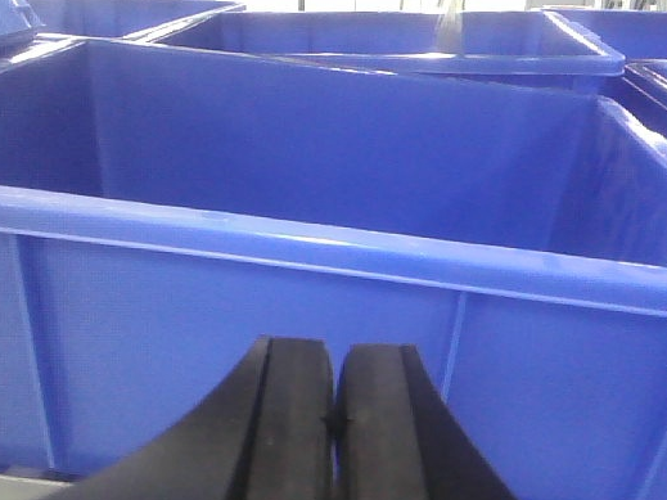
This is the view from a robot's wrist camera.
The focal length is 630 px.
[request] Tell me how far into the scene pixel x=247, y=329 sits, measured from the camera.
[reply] roughly 28.0 centimeters
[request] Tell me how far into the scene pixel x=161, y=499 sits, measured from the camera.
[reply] roughly 6.5 centimeters
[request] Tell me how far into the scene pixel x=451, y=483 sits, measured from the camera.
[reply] roughly 7.7 centimeters
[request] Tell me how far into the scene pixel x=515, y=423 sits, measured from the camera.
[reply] roughly 29.5 centimeters
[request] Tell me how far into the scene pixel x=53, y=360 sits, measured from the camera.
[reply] roughly 30.0 centimeters
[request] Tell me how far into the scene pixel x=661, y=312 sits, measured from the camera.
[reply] roughly 24.9 centimeters
